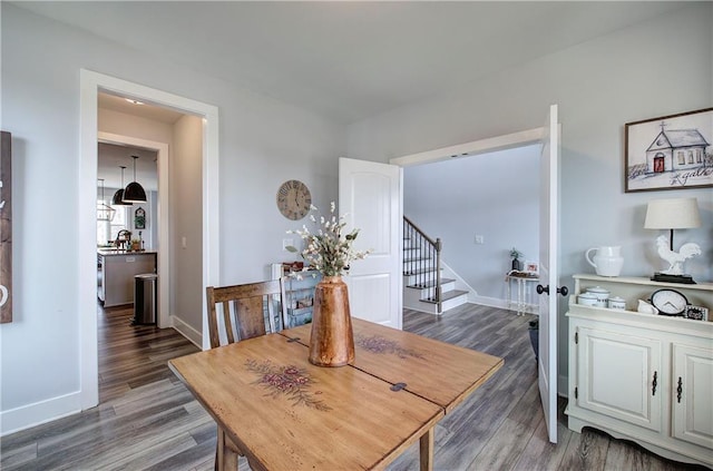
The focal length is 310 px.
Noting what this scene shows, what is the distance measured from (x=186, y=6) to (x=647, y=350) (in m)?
3.48

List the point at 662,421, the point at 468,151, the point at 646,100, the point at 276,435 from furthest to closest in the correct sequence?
the point at 468,151 → the point at 646,100 → the point at 662,421 → the point at 276,435

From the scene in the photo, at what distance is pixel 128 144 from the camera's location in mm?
3611

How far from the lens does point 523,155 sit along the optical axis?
194 inches

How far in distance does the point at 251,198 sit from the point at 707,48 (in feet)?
11.7

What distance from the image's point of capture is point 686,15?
1.94m

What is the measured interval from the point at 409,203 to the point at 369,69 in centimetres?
398

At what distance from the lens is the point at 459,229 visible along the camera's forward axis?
5664 millimetres

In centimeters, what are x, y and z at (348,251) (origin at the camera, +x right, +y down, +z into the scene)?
(-4, 7, 136)

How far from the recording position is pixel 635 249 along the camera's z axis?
2.09m

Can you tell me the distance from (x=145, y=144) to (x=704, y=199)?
17.0 feet

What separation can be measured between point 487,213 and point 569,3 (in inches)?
144

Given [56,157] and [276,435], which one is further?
[56,157]

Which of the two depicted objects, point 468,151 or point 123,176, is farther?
point 123,176

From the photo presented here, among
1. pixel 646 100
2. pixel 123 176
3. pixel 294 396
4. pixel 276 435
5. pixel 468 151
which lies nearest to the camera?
pixel 276 435

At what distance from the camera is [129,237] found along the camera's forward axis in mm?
6906

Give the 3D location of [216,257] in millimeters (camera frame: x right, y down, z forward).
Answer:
(-1310, 209, 2867)

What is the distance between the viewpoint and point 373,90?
3.13 meters

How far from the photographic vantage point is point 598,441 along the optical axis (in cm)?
191

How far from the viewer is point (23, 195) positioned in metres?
1.99

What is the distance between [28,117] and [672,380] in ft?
13.8

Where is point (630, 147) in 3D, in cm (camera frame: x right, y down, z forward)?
(187, -60, 210)

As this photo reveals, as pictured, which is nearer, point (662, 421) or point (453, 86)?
point (662, 421)
